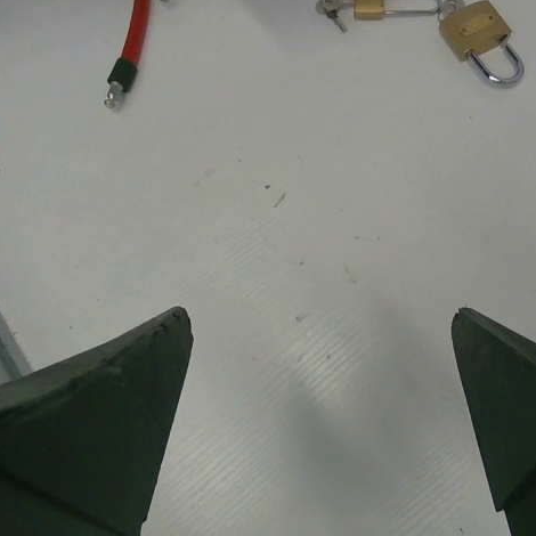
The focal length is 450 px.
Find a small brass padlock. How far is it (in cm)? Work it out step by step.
Location: (473, 29)
Endpoints: (460, 58), (505, 22)
Apparent size = √((505 - 460)² + (58 - 22)²) = 58 px
Physical size ≈ 4.8 cm
Distance from the camera = focal length × physical size / apparent size = 450 × 4.8 / 58 = 37.2 cm
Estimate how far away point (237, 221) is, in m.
0.36
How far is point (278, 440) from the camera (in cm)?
31.2
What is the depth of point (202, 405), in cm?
32.2
